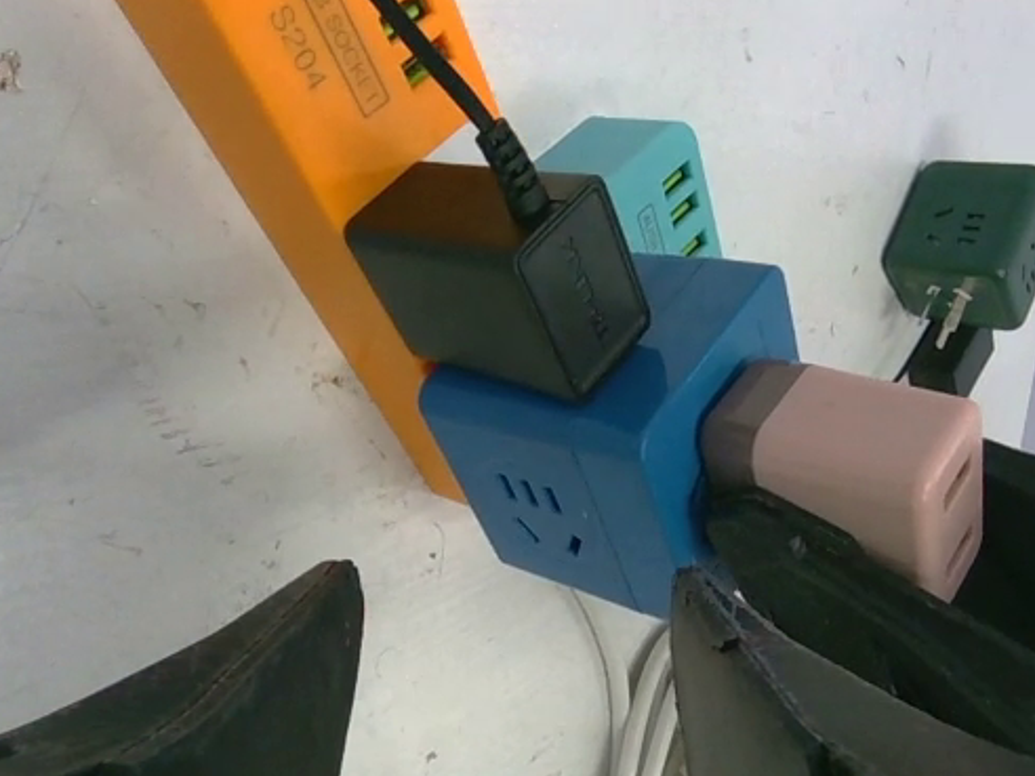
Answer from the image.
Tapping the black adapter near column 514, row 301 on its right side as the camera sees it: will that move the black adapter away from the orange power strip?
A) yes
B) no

B)

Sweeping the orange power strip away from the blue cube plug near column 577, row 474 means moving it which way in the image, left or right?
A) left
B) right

A)

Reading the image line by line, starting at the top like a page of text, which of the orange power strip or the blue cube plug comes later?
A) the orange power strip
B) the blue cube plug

B)

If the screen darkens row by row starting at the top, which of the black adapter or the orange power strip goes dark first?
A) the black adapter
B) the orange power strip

B)

